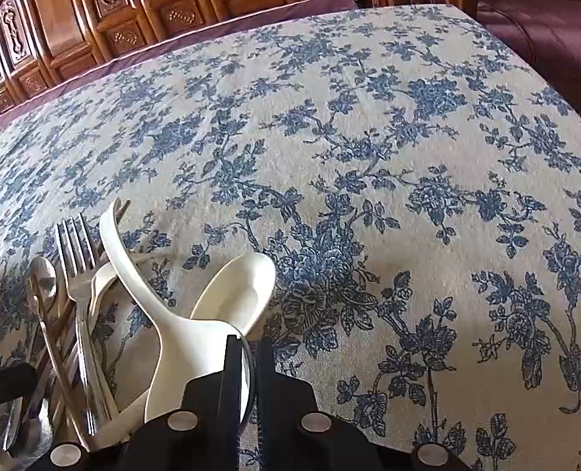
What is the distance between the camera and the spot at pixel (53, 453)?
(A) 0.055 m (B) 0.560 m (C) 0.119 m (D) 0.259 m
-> A
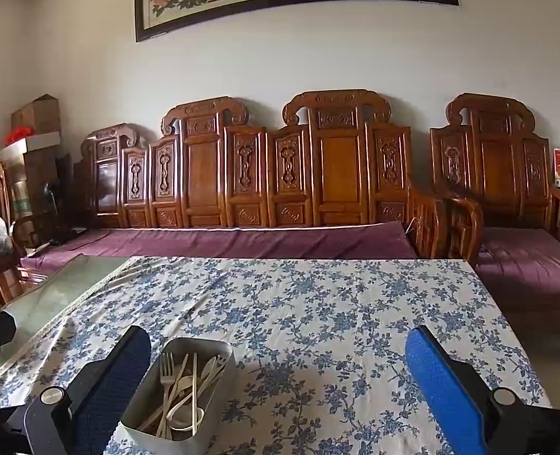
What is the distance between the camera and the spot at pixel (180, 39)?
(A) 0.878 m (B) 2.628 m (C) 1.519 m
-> C
